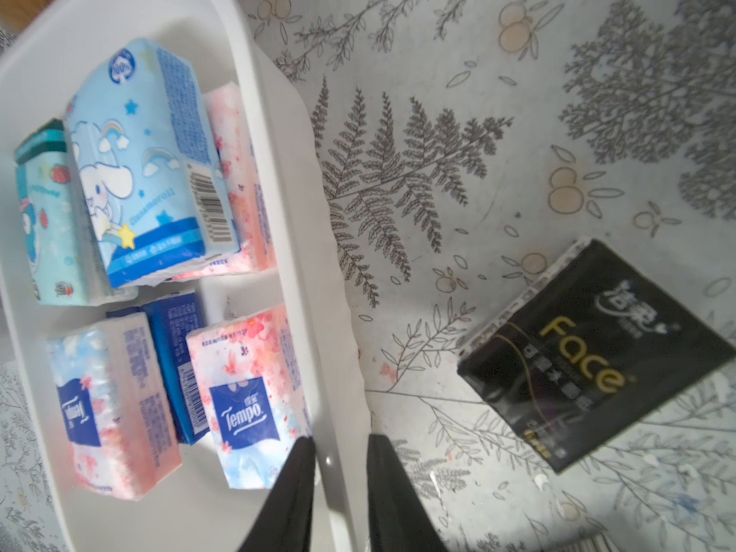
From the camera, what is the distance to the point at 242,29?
82 mm

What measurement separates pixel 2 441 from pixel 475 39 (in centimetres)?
50.6

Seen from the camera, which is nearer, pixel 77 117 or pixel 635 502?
pixel 77 117

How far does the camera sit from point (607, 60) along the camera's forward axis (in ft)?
0.375

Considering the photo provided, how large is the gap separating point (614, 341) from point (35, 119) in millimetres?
251

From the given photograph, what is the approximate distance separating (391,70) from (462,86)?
0.031m

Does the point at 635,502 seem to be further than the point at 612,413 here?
Yes

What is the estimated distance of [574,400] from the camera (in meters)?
0.108

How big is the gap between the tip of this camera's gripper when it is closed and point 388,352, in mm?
60

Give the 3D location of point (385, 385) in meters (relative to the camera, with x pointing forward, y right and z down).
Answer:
(0.152, 0.008, 0.050)

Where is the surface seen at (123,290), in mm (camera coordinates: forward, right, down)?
(134, -114, 6)

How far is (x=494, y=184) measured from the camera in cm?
12.9

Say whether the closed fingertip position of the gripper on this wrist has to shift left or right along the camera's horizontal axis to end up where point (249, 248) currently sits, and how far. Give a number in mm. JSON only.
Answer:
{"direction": "left", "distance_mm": 43}

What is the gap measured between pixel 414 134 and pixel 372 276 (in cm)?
6.1

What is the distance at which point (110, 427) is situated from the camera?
0.411ft

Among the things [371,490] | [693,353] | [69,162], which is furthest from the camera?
[69,162]

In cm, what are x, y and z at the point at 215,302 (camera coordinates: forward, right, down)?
(17.2, -8.8, 1.4)

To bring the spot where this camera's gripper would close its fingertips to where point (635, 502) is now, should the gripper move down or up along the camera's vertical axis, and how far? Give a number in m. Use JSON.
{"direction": "down", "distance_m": 0.030}

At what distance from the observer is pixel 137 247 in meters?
0.106

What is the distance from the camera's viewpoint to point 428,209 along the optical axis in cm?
13.7

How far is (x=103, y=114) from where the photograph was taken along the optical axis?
10.1cm

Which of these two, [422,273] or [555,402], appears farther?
[422,273]

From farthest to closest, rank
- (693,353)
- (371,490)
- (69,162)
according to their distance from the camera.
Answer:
(69,162) → (693,353) → (371,490)

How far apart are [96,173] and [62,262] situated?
0.143ft

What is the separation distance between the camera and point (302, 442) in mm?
86

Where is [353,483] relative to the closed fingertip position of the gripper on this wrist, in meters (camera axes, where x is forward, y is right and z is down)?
(0.006, 0.003, 0.012)

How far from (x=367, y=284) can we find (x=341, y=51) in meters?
0.100
